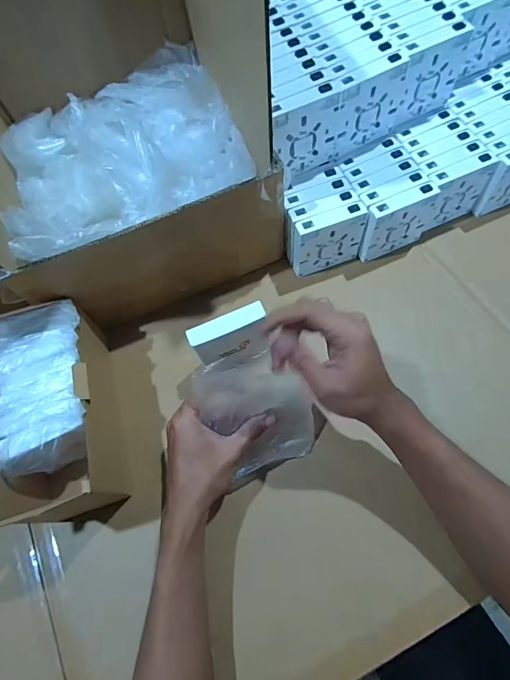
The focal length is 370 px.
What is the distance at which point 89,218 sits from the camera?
0.456 metres

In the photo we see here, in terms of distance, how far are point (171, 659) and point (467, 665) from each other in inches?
12.88

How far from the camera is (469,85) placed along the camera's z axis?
517 mm

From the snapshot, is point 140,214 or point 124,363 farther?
point 124,363

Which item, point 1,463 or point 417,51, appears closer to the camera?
point 1,463

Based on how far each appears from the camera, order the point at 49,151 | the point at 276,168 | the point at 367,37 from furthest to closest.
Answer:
the point at 49,151 → the point at 367,37 → the point at 276,168

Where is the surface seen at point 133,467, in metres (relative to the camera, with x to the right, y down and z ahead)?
(-0.141, 0.147, 0.425)

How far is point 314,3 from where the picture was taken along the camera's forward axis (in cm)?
46.7

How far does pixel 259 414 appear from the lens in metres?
0.382

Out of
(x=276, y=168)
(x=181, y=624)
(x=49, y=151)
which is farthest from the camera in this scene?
(x=49, y=151)

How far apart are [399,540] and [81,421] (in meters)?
0.332

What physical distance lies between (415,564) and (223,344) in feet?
0.935

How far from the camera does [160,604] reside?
1.012 ft

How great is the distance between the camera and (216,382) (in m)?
0.377

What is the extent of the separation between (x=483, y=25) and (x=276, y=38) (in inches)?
9.89

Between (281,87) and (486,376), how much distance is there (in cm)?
38.7

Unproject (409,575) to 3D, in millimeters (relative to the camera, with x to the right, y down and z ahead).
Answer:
(146, 223, 353)

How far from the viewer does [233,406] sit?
14.99 inches

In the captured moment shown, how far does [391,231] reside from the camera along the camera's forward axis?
18.92 inches

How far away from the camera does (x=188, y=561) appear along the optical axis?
0.327 m

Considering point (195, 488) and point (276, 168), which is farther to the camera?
point (276, 168)

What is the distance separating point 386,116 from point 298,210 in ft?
0.517

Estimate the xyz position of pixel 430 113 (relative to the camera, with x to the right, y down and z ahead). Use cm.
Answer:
(22.8, -29.4, 50.2)
